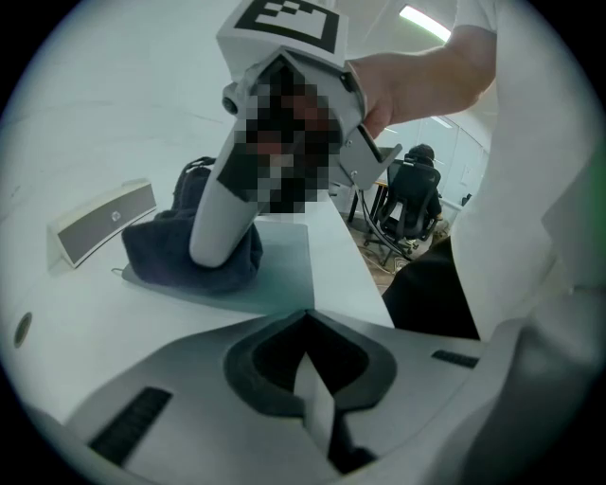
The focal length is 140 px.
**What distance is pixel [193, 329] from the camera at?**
8.5 cm

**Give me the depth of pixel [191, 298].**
10.3 cm

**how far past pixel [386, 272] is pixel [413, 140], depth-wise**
55.1 cm

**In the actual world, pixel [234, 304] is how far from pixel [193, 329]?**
4.0 cm

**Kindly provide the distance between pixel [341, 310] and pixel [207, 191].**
13.6 cm

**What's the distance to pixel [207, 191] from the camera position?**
7.5 cm

